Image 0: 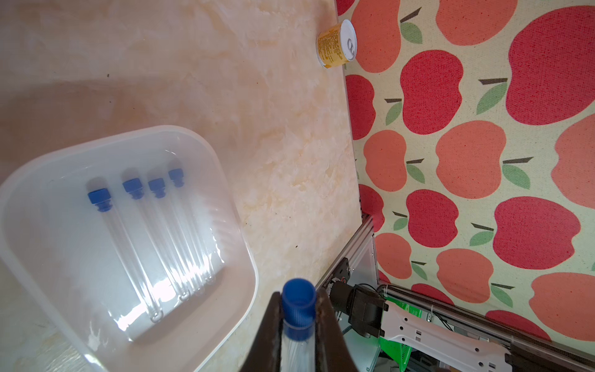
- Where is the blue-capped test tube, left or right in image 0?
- Left.
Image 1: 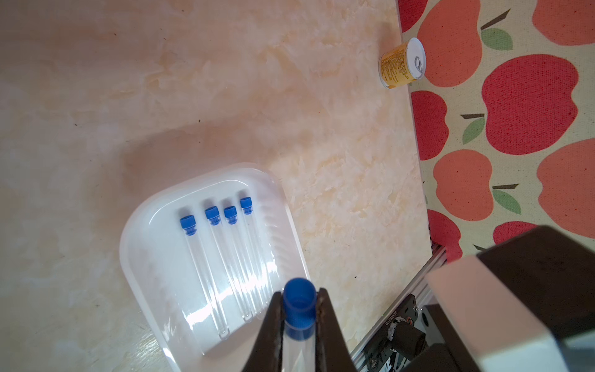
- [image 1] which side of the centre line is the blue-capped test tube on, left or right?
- Left.
